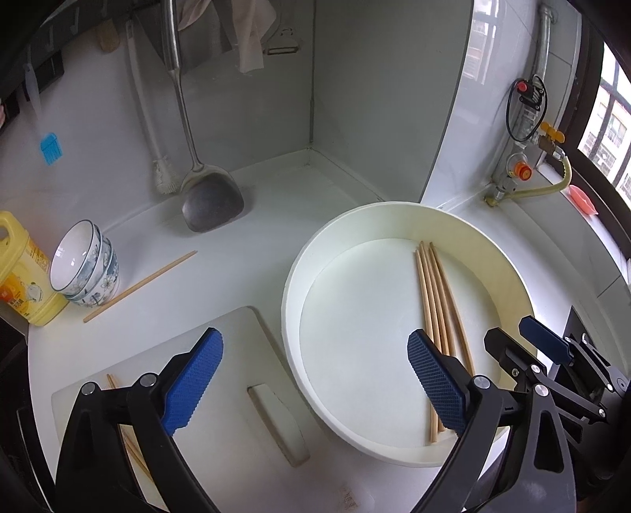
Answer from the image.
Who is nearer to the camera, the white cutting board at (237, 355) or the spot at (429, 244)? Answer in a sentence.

Pretty sure it's the white cutting board at (237, 355).

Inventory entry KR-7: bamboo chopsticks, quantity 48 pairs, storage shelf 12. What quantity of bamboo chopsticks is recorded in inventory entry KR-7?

48 pairs

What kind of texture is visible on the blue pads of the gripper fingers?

A fine, raised grid of small bumps

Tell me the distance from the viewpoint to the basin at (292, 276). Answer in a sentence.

It's roughly 21.9 cm from the lens.

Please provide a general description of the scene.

The photo shows a white kitchen counter in a corner, with a large round basin holding several wooden sticks that resemble chopsticks. Stacked bowls, a cutting board and a yellow bottle are also on the counter, while utensils hang against the wall. Black gripper arms with blue pads extend into view from the bottom, and a window is at the right.

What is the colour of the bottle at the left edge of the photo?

The bottle is yellow.

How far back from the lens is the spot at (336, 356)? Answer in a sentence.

That's 23.3 cm.

